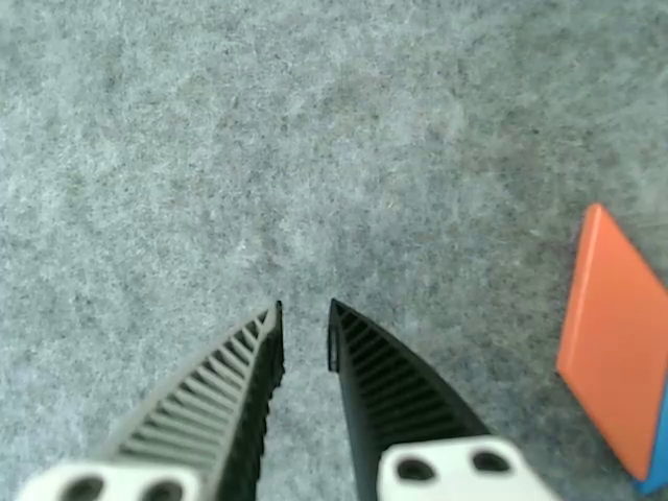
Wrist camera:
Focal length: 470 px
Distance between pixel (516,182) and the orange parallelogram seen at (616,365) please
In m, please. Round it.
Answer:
0.06
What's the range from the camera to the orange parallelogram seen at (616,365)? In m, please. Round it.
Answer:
0.13
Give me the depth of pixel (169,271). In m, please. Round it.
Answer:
0.17
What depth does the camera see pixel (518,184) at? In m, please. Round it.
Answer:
0.15
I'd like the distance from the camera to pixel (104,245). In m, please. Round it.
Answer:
0.17
